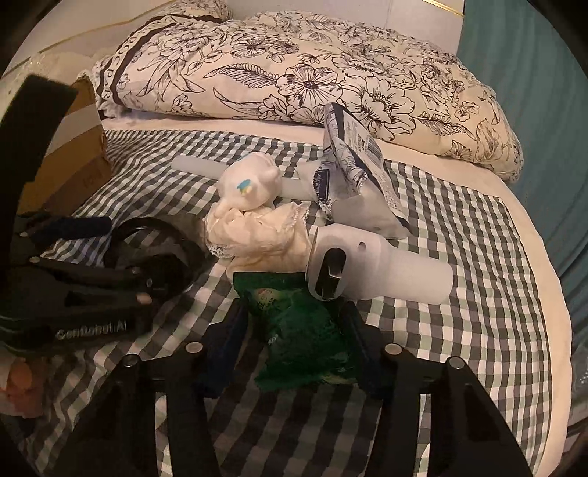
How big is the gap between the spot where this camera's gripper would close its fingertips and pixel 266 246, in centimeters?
4.1

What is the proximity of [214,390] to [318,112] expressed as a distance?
1.210ft

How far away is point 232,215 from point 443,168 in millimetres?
343

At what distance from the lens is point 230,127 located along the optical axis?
0.328 meters

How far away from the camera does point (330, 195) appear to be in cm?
18.0

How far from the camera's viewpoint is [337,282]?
0.120m

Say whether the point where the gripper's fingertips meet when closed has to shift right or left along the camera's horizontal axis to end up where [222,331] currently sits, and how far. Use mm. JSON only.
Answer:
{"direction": "left", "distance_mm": 30}

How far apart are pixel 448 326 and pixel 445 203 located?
0.157 metres

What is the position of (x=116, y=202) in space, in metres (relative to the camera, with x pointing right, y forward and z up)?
(-0.198, 0.193, 0.050)

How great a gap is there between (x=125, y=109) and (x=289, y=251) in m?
0.717

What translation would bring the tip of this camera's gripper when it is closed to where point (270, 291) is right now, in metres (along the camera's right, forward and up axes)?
(-0.013, -0.013, 0.013)

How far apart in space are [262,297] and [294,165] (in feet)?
0.573

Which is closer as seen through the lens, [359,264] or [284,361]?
[284,361]

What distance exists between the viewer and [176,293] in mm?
134

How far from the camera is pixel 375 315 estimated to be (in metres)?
0.138

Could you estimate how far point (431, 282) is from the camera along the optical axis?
12.7 cm

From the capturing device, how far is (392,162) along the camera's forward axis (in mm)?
250

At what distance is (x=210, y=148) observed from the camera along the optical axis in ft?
0.904

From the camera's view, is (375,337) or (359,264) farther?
(359,264)

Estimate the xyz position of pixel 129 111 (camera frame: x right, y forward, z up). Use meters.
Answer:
(-0.481, 0.445, 0.397)

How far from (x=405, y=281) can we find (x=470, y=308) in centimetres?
7.7

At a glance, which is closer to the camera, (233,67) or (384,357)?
(384,357)

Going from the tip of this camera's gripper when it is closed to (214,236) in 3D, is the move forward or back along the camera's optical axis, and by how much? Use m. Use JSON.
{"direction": "forward", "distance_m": 0.021}

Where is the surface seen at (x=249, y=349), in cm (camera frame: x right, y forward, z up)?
(-2.5, 11.8, -5.8)

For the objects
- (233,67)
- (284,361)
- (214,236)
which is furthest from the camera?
(233,67)

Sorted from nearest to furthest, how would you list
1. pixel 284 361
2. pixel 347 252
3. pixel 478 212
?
1. pixel 284 361
2. pixel 347 252
3. pixel 478 212

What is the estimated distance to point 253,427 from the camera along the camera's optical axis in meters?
0.088
